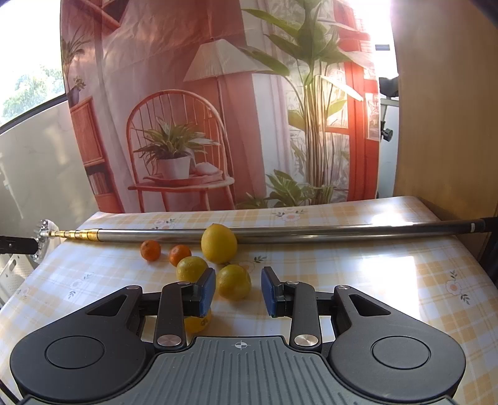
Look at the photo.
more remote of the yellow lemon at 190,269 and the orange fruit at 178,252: orange fruit
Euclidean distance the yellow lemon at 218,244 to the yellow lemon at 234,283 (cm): 7.9
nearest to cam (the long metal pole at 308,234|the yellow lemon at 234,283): yellow lemon
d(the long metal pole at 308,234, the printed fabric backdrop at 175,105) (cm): 61.5
